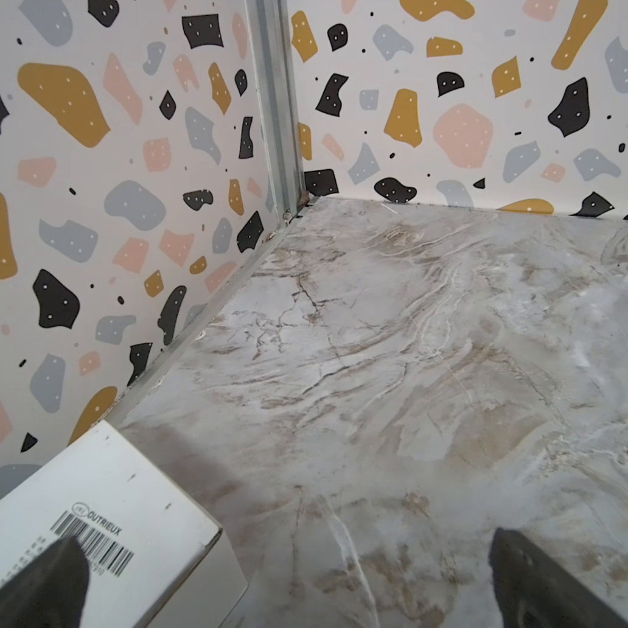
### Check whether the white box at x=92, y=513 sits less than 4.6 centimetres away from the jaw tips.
No.

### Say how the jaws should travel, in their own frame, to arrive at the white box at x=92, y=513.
Left: 8.0 centimetres, down: 5.0 centimetres, forward: 5.3 centimetres.

